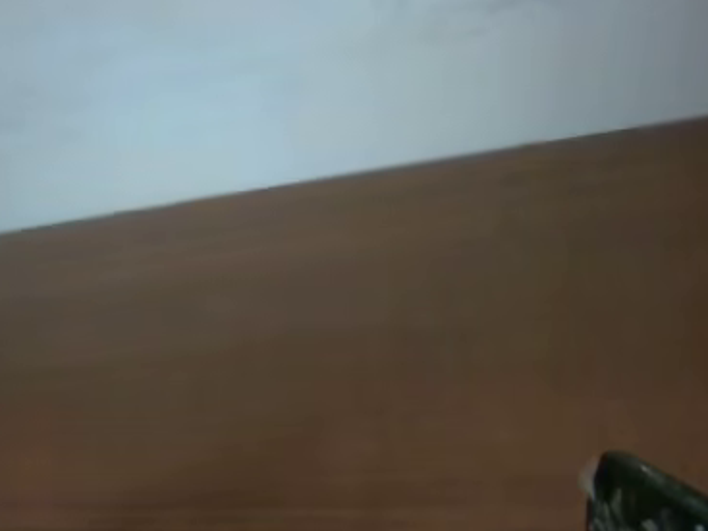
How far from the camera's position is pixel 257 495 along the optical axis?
0.31 m

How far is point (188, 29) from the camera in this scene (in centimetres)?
55.8

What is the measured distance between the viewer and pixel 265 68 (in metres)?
0.58

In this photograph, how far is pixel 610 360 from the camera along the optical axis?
0.35m

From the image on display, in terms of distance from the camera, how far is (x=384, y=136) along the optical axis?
2.013ft

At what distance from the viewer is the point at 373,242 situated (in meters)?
0.51

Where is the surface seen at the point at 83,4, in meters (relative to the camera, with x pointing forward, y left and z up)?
(0.545, 0.248, 0.239)

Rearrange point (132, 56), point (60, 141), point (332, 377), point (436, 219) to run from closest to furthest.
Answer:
point (332, 377) < point (436, 219) < point (132, 56) < point (60, 141)

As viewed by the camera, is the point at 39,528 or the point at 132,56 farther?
the point at 132,56

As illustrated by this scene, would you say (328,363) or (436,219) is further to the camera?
(436,219)

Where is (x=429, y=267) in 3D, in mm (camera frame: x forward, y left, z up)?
(462, -53, -1)

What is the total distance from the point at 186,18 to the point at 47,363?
12.84 inches

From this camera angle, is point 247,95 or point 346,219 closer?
point 346,219

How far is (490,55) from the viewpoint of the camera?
1.874 feet

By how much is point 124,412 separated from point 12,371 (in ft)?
0.40

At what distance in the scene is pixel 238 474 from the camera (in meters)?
0.32

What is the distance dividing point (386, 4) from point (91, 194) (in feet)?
1.19

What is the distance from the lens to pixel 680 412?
1.035ft

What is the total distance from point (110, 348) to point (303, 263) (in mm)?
160

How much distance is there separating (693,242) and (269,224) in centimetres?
33.0

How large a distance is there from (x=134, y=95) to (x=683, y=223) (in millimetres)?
483

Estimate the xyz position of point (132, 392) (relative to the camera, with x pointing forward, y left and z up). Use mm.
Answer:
(395, 143, -82)

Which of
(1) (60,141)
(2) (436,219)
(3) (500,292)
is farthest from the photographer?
(1) (60,141)
